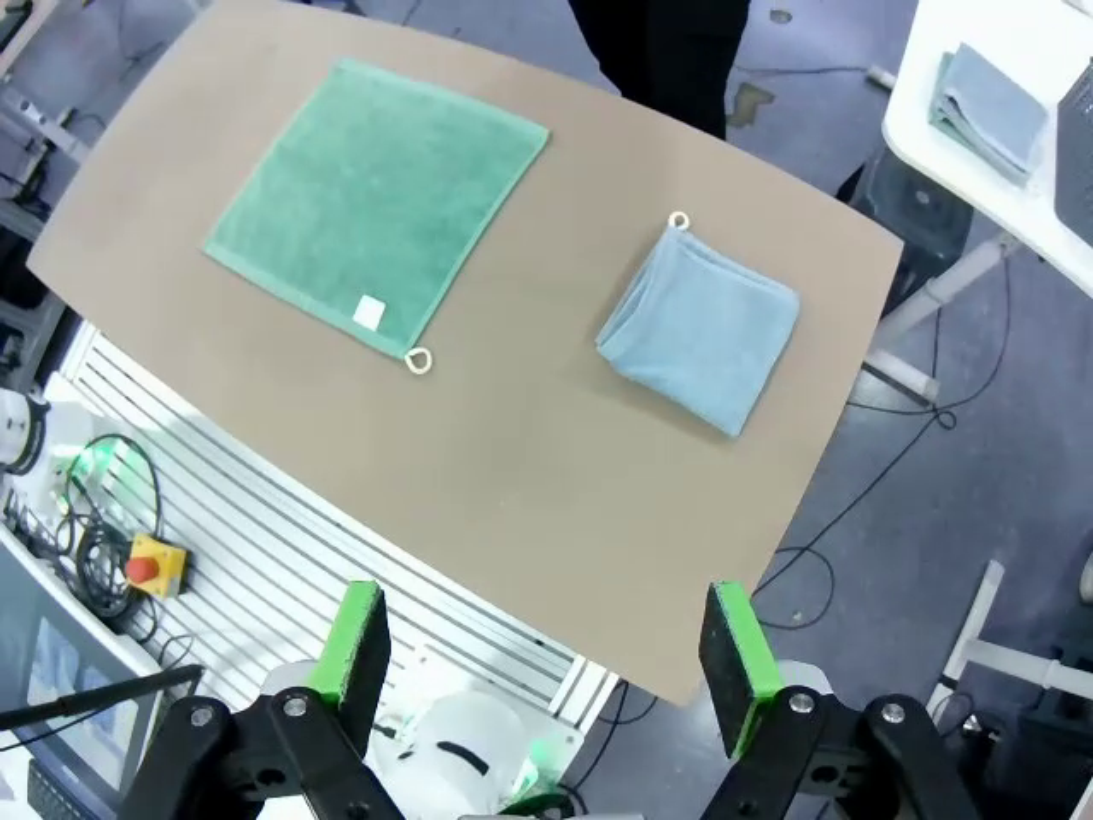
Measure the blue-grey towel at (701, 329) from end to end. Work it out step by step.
True size: about 17.0 cm
Edges: (628, 288), (771, 368)
Apparent size = sqrt((771 - 628)^2 + (368 - 288)^2) = 164 px
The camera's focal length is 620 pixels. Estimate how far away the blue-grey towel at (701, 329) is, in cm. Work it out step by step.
Depth = focal length * true size / apparent size = 620 * 17.0 / 164 = 64.3 cm
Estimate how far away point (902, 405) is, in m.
1.480
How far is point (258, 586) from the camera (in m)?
0.778
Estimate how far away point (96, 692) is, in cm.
49.7
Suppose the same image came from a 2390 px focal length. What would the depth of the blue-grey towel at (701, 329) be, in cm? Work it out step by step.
Depth = focal length * true size / apparent size = 2390 * 17.0 / 164 = 247.7 cm
